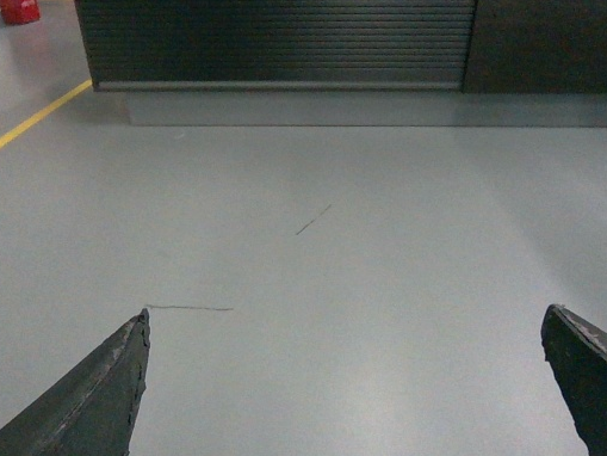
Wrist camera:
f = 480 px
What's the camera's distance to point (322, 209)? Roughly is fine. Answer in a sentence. In camera coordinates, point (322, 209) has a depth of 4ft.
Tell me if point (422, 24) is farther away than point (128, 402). Yes
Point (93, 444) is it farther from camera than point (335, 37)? No
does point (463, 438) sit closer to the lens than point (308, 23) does Yes
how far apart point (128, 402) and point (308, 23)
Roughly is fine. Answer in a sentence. Measured point to point, point (128, 402) and point (308, 23) are 5ft apart.
